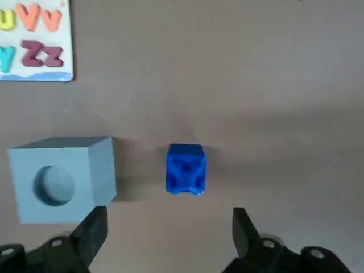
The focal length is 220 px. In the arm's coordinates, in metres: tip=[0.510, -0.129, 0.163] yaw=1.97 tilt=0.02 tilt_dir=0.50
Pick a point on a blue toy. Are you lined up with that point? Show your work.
Blue toy: at (185, 168)
Where the gripper would land: (176, 174)
Error right in the image ≈ 0.010 m
Error up in the image ≈ 0.006 m
Image right, in the arm's axes = (cos(yaw), sin(yaw)) = (cos(1.97), sin(1.97)) = (-0.389, 0.921)
Image up, in the arm's axes = (-sin(yaw), cos(yaw)) = (-0.921, -0.389)
Move = error right × image right + error up × image up = 0.010 × (-0.389, 0.921) + 0.006 × (-0.921, -0.389) = (-0.009, 0.007) m
New position = tip + move = (0.510, -0.129) + (-0.009, 0.007) = (0.501, -0.122) m
Length of the move = √((-0.009)² + 0.007²) = 0.011 m
Lined up (within 0.02 m)? 0.011 < 0.02, so yes
